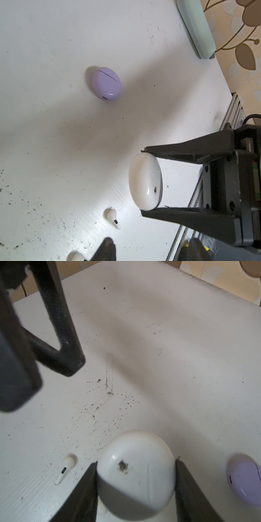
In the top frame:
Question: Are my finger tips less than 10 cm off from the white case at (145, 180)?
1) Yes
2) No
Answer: 1) Yes

